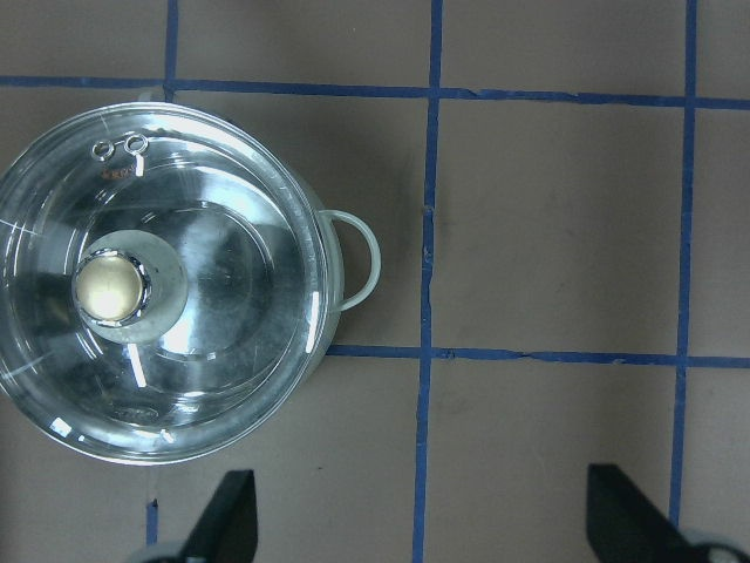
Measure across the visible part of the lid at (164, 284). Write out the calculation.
Actual size ≈ 24.0 cm
Opposite edges: (164, 103), (164, 461)
Apparent size = 461 - 103 = 358 px
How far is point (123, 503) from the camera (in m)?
0.498
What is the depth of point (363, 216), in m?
0.497
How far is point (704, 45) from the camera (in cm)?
49.9
